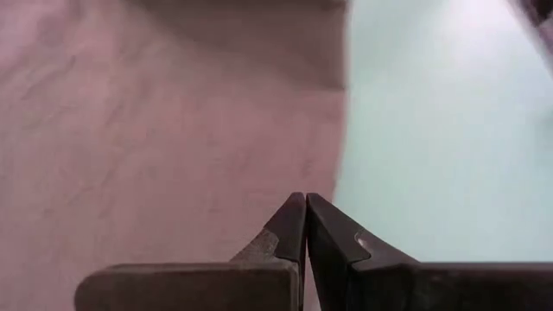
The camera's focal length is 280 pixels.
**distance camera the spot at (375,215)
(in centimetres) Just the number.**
19.0

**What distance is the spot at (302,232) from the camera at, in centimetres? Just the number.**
7.4

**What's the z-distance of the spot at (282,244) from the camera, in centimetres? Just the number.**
6.6

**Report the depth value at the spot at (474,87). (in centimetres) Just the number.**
27.2

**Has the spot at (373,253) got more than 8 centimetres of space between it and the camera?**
no

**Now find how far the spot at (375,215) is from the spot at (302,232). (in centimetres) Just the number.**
13.1

